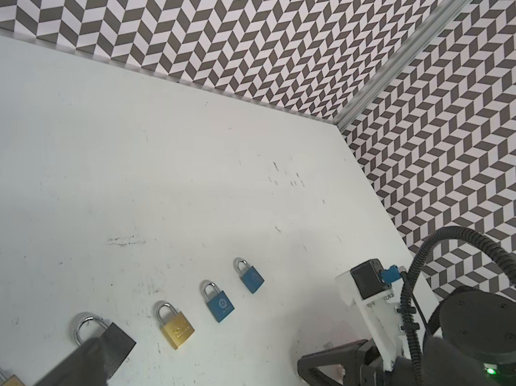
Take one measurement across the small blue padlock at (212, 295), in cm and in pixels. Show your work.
Physical size: about 4.3 cm
Edge pixels: (204, 282), (226, 315)
Size in the image = sqrt((226 - 204)^2 + (315 - 282)^2) = 40 px
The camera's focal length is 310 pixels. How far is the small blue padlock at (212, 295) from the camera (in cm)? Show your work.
Distance from the camera = focal length * physical size / size in the image = 310 * 4.3 / 40 = 33.3 cm
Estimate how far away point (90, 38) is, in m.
0.48
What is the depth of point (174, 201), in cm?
41.1
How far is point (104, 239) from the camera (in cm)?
33.1
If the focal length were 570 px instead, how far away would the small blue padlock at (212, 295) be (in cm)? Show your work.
Distance from the camera = focal length * physical size / size in the image = 570 * 4.3 / 40 = 61.3 cm
